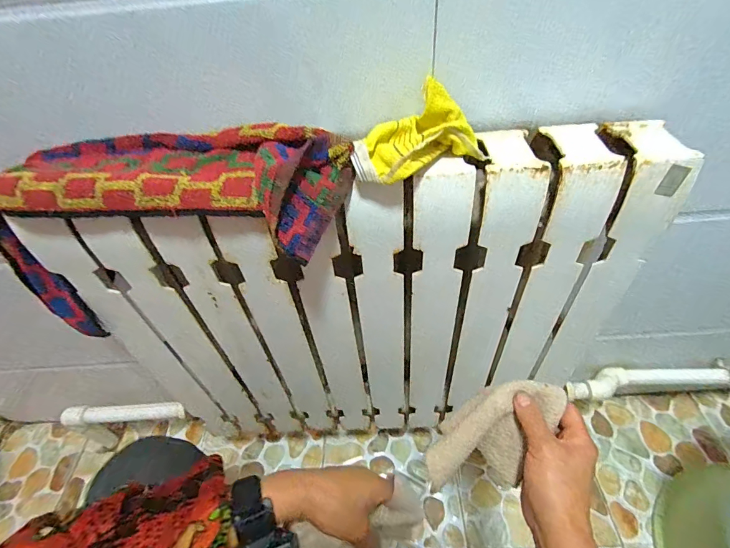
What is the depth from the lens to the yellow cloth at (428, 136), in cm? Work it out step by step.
Opposite edges: (356, 176), (465, 116)
Real span across the view ~ 11.6 cm
Apparent span = sqrt((465 - 356)**2 + (176 - 116)**2) = 124 px
Focal length ~ 380 px
Depth = focal length * real span / apparent span = 380 * 11.6 / 124 = 35.5 cm
